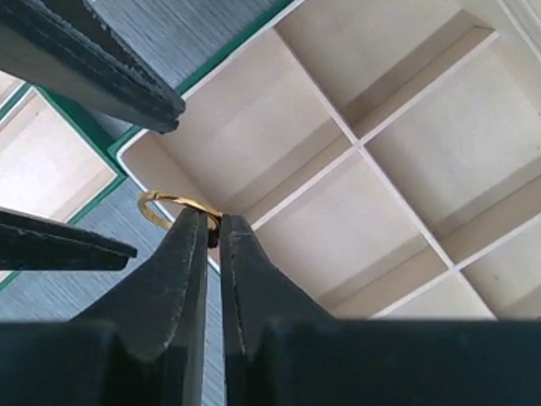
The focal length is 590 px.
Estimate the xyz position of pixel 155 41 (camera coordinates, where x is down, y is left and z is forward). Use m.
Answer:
(-0.083, 0.059, 0.295)

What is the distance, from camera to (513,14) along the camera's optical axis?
234 millimetres

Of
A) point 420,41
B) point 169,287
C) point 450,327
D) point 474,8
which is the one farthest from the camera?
point 420,41

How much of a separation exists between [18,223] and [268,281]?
0.140ft

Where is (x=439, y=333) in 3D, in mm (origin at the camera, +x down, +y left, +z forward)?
(7, -10, 35)

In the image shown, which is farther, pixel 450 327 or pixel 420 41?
pixel 420 41

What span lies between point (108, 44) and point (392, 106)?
0.646 ft

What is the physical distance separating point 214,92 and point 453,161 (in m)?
0.128

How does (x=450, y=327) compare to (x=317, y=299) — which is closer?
(x=450, y=327)

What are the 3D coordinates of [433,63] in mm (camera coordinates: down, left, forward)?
(-67, -78, 285)

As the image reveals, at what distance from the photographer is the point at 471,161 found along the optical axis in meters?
0.310

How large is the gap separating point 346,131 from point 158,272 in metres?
0.189

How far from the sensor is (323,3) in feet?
0.932

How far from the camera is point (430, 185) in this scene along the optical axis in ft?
1.032

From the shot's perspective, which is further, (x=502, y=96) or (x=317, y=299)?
(x=317, y=299)

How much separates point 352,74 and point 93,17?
0.690 ft

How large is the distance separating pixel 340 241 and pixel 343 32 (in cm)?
11.1

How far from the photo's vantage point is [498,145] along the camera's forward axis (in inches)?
12.10

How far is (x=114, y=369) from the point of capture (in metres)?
0.038

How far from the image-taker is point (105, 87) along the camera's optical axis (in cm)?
11.2

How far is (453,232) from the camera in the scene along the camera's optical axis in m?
0.321

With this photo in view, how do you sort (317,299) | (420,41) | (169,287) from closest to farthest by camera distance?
(169,287) < (420,41) < (317,299)

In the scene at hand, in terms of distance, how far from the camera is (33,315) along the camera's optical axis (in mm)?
348
